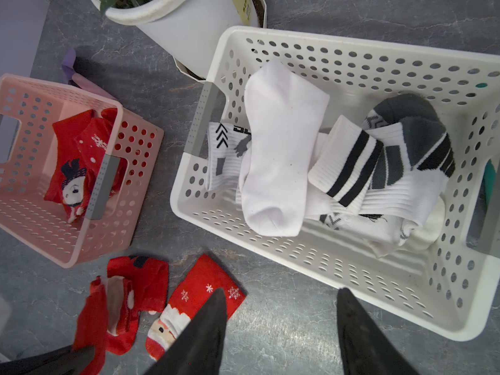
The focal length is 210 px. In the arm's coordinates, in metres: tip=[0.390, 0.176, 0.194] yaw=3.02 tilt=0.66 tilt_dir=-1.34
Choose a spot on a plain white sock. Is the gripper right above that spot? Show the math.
Plain white sock: pixel (285, 103)
Spot straight below the gripper: (313, 252)
Offset right in the picture: about -0.023 m
Offset up in the picture: about 0.145 m
Picture right, in the arm's axes = (cos(yaw), sin(yaw)) = (cos(3.02), sin(3.02)) = (-0.993, 0.121)
Picture up, in the arm's axes = (-sin(yaw), cos(yaw)) = (-0.121, -0.993)
Move = offset right * picture right + offset up * picture up = -0.023 * (-0.993, 0.121) + 0.145 * (-0.121, -0.993) = (0.005, -0.147) m
Goal = tip + move = (0.390, 0.176) + (0.005, -0.147) = (0.395, 0.029) m
Distance to move = sqrt(0.005^2 + (-0.147)^2) = 0.147 m
Lined up (within 0.02 m)? 0.147 >= 0.02, so no
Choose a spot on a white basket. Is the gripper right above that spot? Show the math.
White basket: pixel (485, 92)
Spot straight below the gripper: (313, 252)
Offset right in the picture: about 0.163 m
Offset up in the picture: about 0.143 m
Picture right, in the arm's axes = (cos(yaw), sin(yaw)) = (cos(3.02), sin(3.02)) = (-0.993, 0.121)
Picture up, in the arm's axes = (-sin(yaw), cos(yaw)) = (-0.121, -0.993)
Move = offset right * picture right + offset up * picture up = 0.163 * (-0.993, 0.121) + 0.143 * (-0.121, -0.993) = (-0.179, -0.122) m
Goal = tip + move = (0.390, 0.176) + (-0.179, -0.122) = (0.211, 0.054) m
Distance to move = sqrt((-0.179)^2 + (-0.122)^2) = 0.217 m
Lined up (within 0.02 m)? 0.217 >= 0.02, so no
